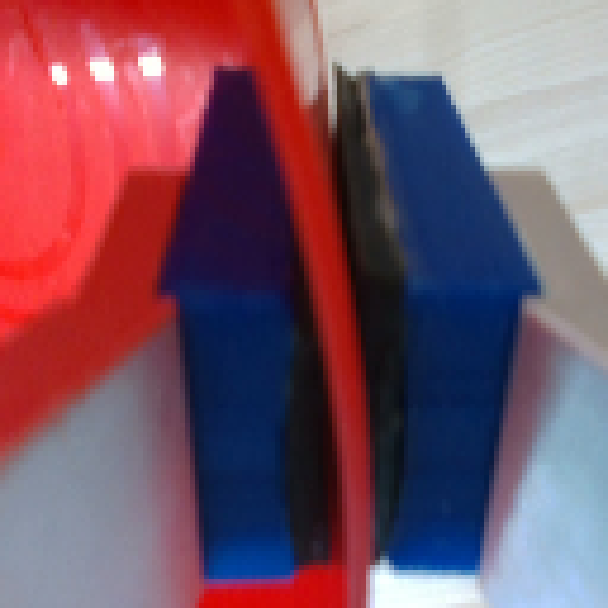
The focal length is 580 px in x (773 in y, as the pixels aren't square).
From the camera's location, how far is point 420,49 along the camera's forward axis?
0.687 ft

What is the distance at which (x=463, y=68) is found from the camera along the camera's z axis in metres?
0.21

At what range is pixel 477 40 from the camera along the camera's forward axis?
0.21 meters

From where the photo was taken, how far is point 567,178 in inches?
8.84

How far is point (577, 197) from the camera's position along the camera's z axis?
0.23 meters

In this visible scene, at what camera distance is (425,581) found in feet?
0.94
